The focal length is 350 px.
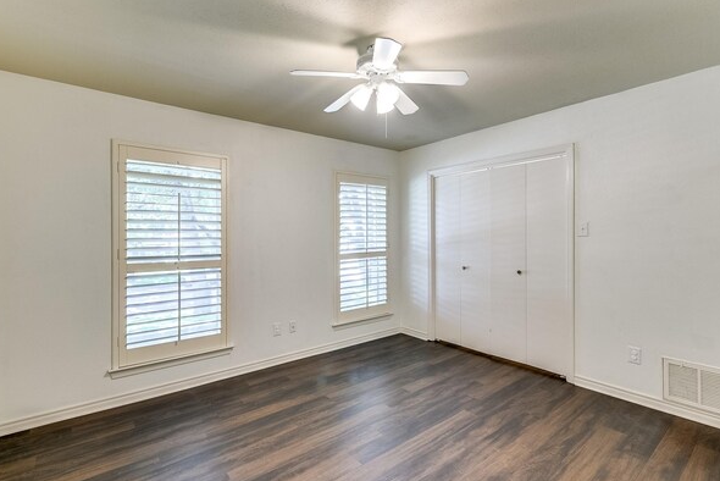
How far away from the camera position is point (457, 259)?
3977mm

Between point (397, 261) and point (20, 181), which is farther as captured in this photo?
point (397, 261)

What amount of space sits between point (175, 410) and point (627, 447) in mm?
3016

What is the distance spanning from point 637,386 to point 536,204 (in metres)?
1.61

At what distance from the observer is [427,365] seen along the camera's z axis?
3464 mm

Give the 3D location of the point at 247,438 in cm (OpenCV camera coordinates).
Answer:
(-72, 126, 224)

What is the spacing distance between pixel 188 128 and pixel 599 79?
319 centimetres

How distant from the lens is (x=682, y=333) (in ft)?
8.11

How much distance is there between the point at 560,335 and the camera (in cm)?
311

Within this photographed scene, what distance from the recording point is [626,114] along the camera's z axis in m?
2.69

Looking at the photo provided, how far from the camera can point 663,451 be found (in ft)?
6.93

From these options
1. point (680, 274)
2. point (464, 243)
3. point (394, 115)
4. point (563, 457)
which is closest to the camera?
point (563, 457)

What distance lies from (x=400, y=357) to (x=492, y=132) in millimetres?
2496

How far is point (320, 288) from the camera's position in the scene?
3.80 m

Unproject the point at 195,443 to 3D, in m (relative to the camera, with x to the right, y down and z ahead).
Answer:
(-1.02, 1.26, 2.19)

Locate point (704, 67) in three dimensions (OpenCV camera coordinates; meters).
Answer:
(2.27, -1.14, 2.32)

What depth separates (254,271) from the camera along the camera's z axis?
333cm

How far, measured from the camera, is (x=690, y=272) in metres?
2.43

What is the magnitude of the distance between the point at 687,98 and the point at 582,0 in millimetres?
1467

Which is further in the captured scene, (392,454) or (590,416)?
(590,416)

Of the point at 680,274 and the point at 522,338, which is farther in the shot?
the point at 522,338

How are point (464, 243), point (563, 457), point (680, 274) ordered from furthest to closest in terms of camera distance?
point (464, 243)
point (680, 274)
point (563, 457)

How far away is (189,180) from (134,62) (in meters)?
0.95
